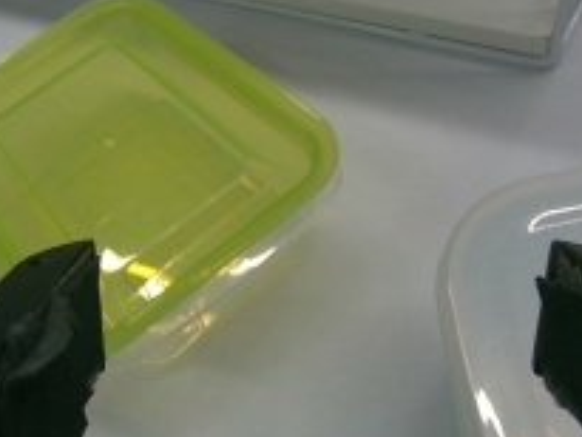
In this picture, how far from the camera is pixel (168, 356)? Give it in centimeters. Reply in plain English. Close to 21.8 cm.
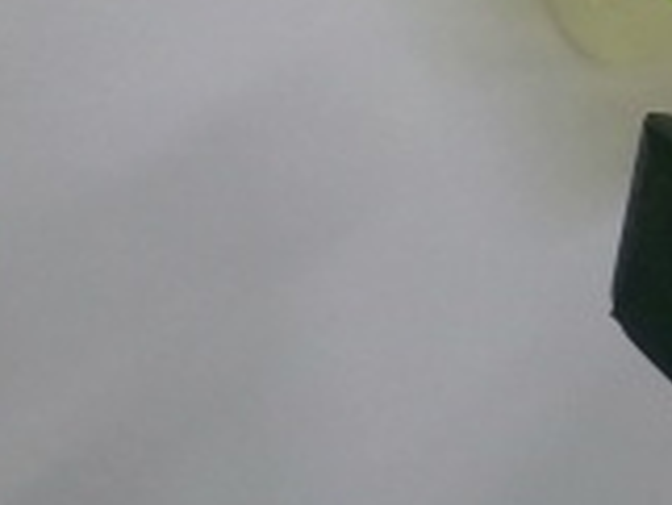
In this picture, how far from the camera is pixel (2, 348)? Give it in centimeters. Reply in plain English. Close to 17.6 cm.
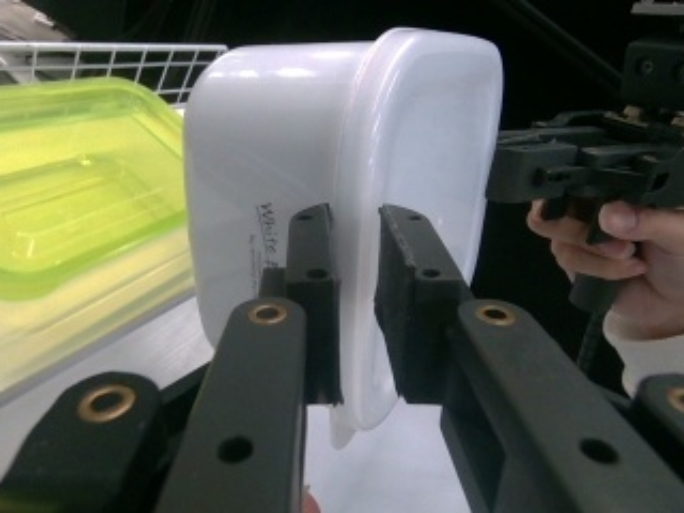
In this picture, how far from the camera is pixel (90, 400)? Give it in centimeters. Reply in plain English. Close to 5.8 cm.
